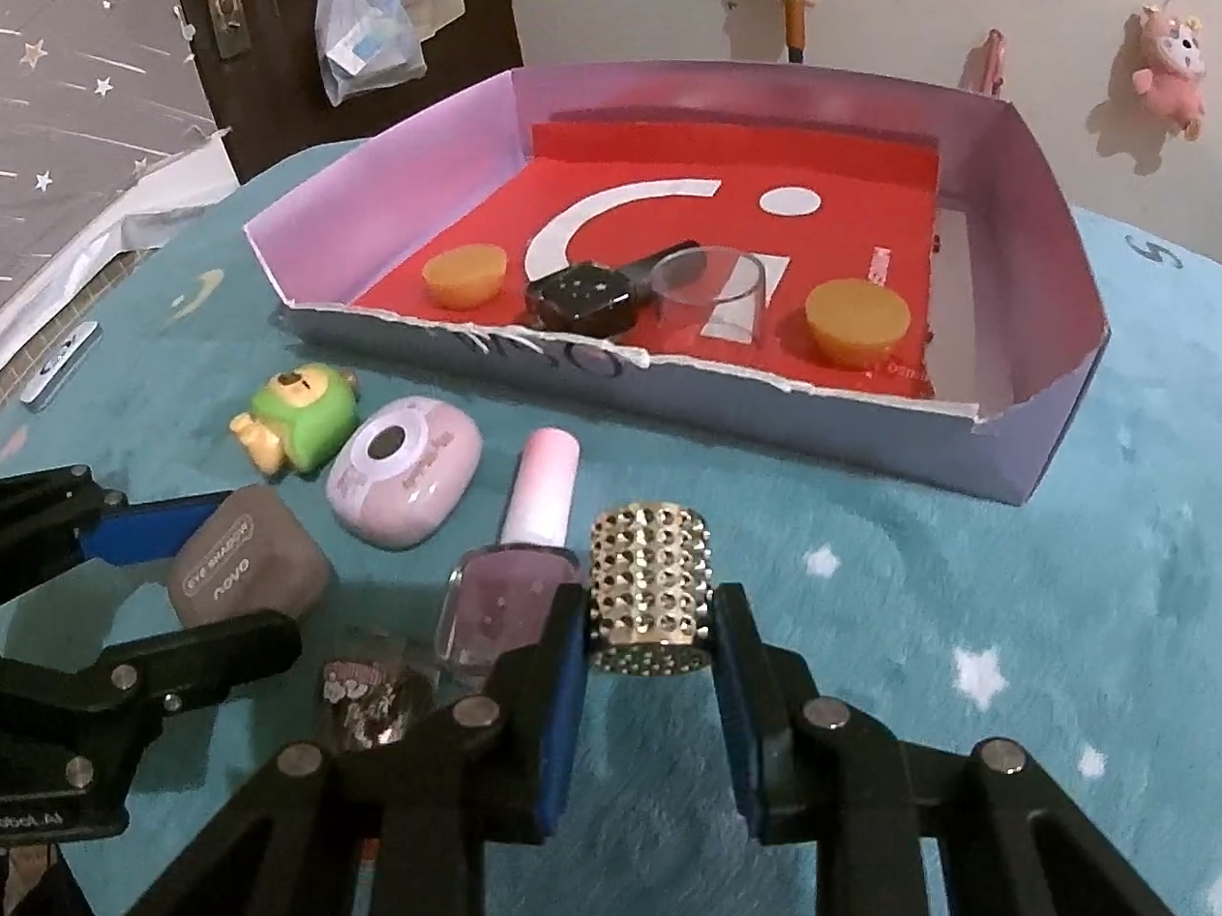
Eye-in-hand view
In terms of real-world dimensions, which object is larger, the pink round case seen at <411, 458> or the studded gold cylinder seen at <647, 550>? the pink round case
Horizontally speaking, does the pink round case seen at <411, 458> need to move left or right to be in the middle of the image? right
Toward which side of the frame must the pink round case seen at <411, 458> be moved to get to the studded gold cylinder seen at <647, 550>? Say left or right. right
